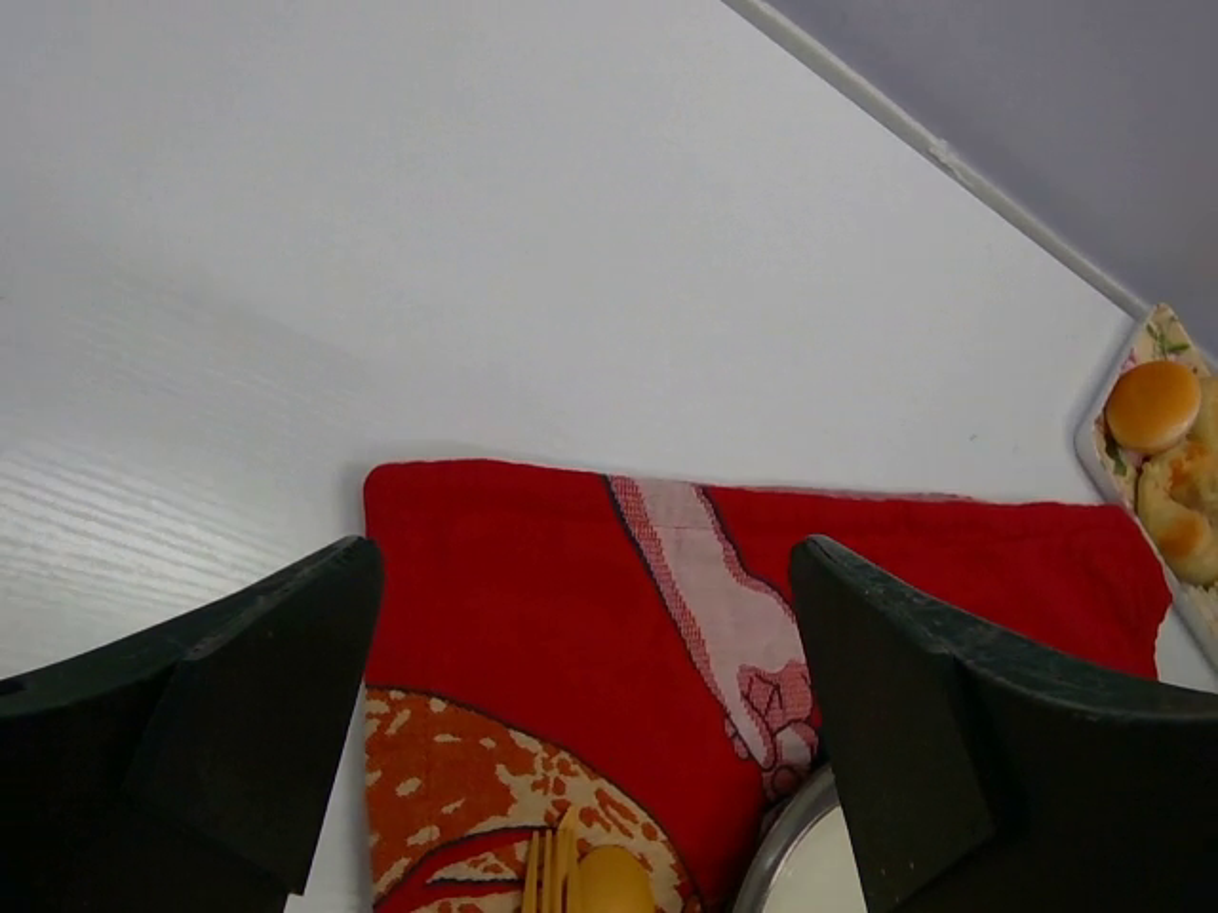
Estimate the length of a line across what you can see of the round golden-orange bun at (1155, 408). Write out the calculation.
Physical size ≈ 5.9 cm
Endpoints: (1122, 375), (1181, 434)
Size in pixels = √((1181 − 1122)² + (434 − 375)²) = 83 px
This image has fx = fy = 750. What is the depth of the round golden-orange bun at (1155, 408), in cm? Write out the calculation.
Depth = focal length × physical size ÷ size in pixels = 750 × 5.9 ÷ 83 = 53.3 cm
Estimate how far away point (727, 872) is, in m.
0.326
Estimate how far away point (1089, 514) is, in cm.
51.4
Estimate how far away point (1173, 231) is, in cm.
58.3
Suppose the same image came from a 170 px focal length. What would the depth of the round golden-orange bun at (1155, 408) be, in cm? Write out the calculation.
Depth = focal length × physical size ÷ size in pixels = 170 × 5.9 ÷ 83 = 12.1 cm
